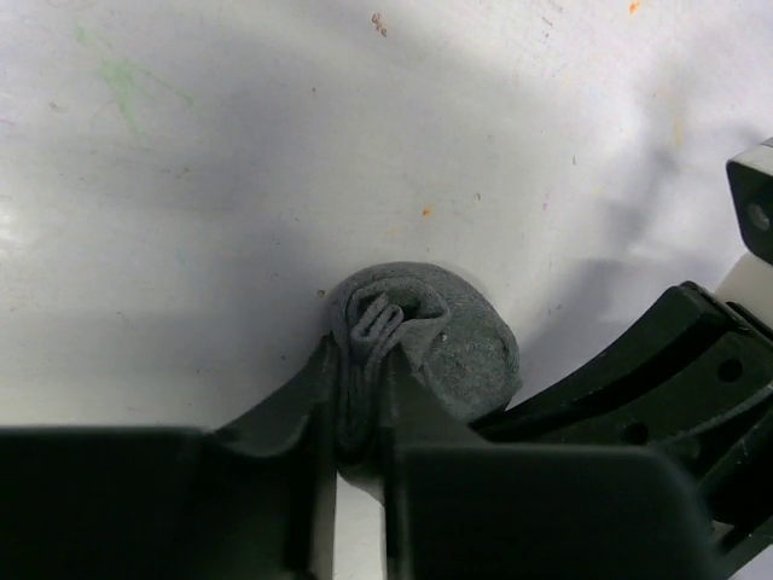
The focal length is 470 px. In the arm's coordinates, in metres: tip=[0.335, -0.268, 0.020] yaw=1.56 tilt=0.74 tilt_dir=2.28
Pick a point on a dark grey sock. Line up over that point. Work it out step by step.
Dark grey sock: pixel (417, 307)
Where the gripper would land: (349, 336)
Error right in the image ~ 0.017 m
Error up in the image ~ 0.011 m
Image right, in the arm's axes = (cos(yaw), sin(yaw)) = (cos(1.56), sin(1.56)) = (0.011, 1.000)
Image up, in the arm's axes = (-sin(yaw), cos(yaw)) = (-1.000, 0.011)
Move = error right * image right + error up * image up = 0.017 * (0.011, 1.000) + 0.011 * (-1.000, 0.011) = (-0.011, 0.017) m
Goal = tip + move = (0.335, -0.268) + (-0.011, 0.017) = (0.324, -0.251) m
Distance to move = sqrt((-0.011)**2 + 0.017**2) = 0.02025 m
Lined up before the move (within 0.02 m)? 0.02025 >= 0.02, so no
